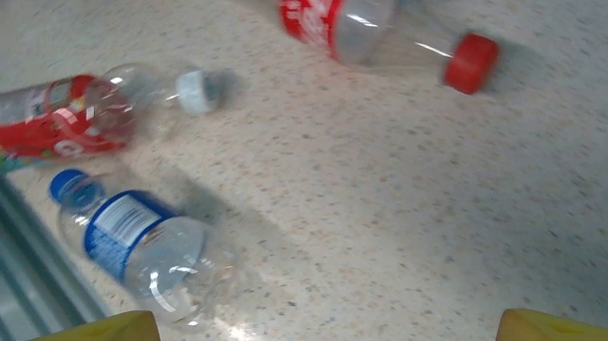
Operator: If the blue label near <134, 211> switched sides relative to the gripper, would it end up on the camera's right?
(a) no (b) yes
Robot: (b)
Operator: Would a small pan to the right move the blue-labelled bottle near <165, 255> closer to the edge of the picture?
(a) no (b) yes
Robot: (b)
